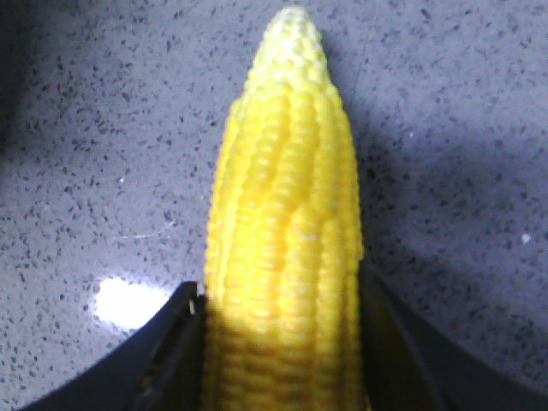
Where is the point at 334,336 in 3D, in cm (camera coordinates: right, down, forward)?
(1.4, 3.2, 9.5)

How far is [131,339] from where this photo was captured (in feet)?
0.277

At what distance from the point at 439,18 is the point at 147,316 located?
0.512ft

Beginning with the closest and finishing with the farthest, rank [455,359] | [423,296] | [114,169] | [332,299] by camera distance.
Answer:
[455,359] < [332,299] < [423,296] < [114,169]

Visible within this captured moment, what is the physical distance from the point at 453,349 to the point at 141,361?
5.6cm

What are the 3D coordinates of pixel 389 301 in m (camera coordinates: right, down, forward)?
(0.026, 0.024, 0.095)

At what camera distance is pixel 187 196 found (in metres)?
0.162

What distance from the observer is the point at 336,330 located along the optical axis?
96 mm

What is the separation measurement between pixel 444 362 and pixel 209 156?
0.373 ft

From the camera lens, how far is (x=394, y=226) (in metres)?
0.150

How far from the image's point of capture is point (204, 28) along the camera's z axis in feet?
0.565

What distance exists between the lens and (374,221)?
5.96 inches

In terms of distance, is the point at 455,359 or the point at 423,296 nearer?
the point at 455,359

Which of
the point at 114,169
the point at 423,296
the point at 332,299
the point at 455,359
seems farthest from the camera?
the point at 114,169

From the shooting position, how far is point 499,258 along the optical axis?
14.4cm

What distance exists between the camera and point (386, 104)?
0.158 meters

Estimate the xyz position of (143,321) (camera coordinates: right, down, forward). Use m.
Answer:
(-0.047, 0.046, 0.156)

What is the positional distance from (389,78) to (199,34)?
0.077 m

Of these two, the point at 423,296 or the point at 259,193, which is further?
the point at 423,296

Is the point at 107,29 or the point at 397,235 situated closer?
the point at 397,235

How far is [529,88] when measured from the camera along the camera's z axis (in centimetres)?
15.2

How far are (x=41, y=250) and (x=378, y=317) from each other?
0.135 m

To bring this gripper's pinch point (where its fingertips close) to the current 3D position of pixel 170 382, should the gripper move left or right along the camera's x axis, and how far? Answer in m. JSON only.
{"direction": "left", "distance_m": 0.022}

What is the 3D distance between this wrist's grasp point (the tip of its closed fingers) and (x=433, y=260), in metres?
0.062

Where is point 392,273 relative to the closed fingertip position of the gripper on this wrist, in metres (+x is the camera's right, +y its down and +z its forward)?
(0.039, -0.005, 0.031)

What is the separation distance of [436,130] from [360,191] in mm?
35

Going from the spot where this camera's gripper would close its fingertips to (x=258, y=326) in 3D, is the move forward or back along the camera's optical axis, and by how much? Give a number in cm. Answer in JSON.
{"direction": "back", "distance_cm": 2.4}
